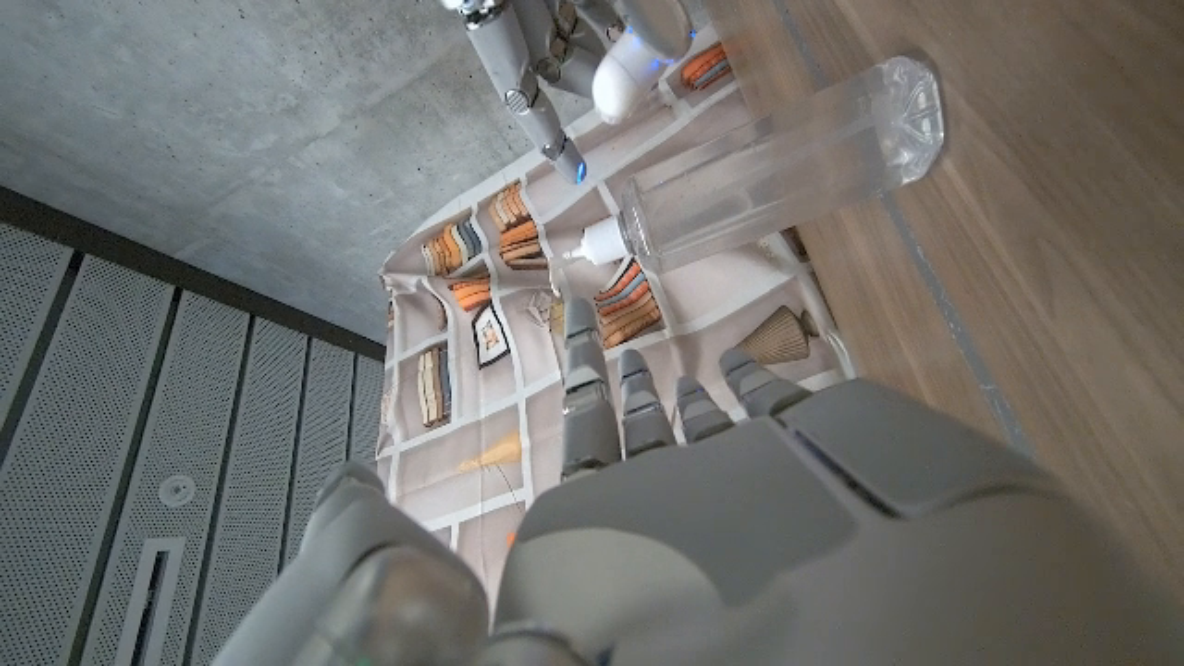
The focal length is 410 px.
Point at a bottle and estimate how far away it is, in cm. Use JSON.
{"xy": [844, 147], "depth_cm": 24.9}
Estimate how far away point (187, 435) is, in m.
1.119
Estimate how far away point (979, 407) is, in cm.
28.2
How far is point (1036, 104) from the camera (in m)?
0.178
